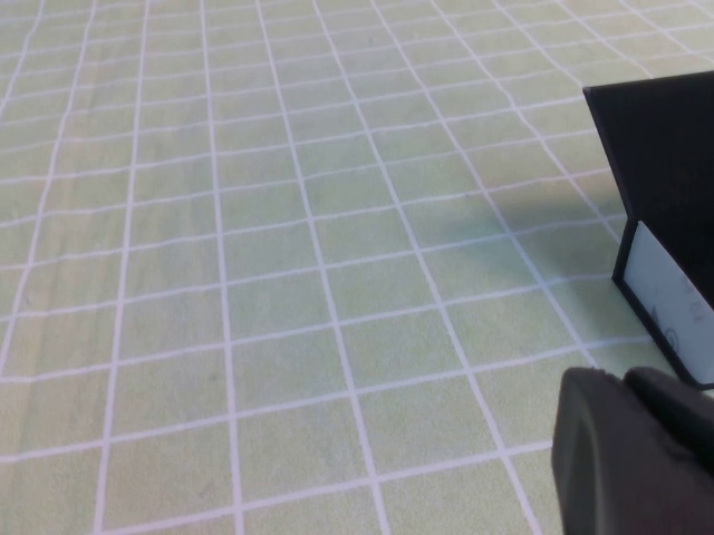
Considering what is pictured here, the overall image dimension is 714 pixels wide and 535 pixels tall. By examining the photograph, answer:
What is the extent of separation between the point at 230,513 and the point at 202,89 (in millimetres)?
324

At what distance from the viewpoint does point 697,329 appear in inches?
9.92

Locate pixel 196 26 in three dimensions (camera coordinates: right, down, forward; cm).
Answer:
(-12.7, -20.6, 55.6)

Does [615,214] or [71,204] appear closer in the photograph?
[615,214]

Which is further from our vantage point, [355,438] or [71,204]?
[71,204]

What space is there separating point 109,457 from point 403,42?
0.369 meters

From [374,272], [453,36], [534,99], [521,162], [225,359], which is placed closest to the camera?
[225,359]

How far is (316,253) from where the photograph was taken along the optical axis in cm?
33.3

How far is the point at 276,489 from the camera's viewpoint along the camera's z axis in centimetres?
23.9

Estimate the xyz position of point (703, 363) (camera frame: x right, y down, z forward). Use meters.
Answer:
(0.131, 0.033, 0.254)

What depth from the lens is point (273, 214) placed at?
1.175ft

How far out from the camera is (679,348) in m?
0.265

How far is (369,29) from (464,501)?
397 mm

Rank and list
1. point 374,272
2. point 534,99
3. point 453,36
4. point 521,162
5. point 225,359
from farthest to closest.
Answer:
point 453,36, point 534,99, point 521,162, point 374,272, point 225,359

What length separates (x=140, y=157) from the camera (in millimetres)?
408

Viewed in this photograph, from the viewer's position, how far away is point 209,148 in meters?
0.412

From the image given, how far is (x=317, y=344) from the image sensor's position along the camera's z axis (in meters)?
0.288

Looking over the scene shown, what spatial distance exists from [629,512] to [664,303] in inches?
8.59

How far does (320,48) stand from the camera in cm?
50.6

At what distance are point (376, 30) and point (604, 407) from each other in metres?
0.475

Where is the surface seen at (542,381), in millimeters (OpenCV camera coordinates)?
(75, 41, 265)

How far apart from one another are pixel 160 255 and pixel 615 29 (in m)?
0.362

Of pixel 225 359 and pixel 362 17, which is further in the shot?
pixel 362 17
